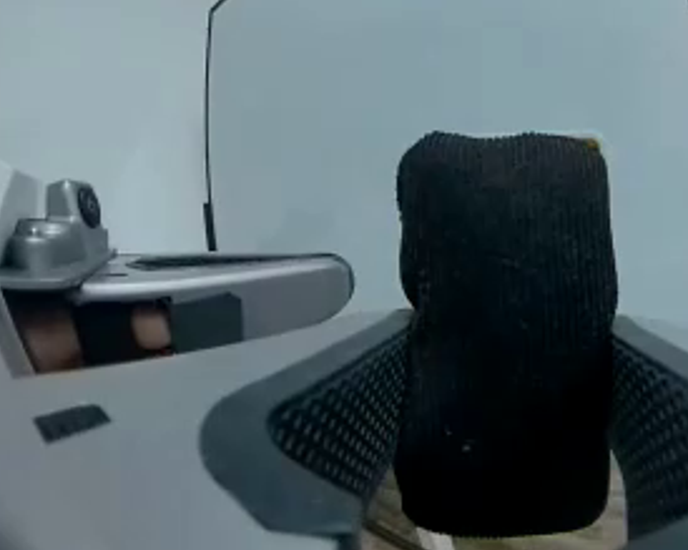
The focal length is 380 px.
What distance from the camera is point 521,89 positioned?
364 millimetres

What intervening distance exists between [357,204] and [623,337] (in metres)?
0.587

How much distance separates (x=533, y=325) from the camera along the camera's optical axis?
0.082 meters

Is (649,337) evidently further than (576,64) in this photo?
No

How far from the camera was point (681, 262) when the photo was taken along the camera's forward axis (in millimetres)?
278

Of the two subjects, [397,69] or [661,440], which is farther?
[397,69]

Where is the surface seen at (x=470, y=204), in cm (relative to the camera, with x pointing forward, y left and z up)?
(8.5, -2.9, 1.6)

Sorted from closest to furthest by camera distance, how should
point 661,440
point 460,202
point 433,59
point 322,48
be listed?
point 661,440
point 460,202
point 433,59
point 322,48

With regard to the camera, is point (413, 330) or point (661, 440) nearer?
point (661, 440)

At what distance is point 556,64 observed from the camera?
0.320 m

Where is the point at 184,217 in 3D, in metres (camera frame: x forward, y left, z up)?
(1.520, 0.603, 0.186)

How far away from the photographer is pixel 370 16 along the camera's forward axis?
20.97 inches

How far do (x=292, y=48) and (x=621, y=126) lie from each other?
668 millimetres

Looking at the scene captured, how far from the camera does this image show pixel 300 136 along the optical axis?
2.442 feet

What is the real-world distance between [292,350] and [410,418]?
3.8 cm

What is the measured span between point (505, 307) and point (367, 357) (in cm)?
3.2

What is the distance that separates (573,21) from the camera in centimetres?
28.8

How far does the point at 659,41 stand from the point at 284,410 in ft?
1.344

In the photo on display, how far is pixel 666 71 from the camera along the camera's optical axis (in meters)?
0.230

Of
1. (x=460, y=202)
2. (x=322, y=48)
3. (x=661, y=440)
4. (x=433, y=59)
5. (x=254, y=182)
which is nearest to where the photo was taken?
(x=661, y=440)

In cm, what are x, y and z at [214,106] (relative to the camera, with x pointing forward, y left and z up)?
(107.8, 39.4, 44.3)

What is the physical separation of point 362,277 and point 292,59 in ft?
1.493

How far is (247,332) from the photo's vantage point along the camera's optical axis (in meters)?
0.168
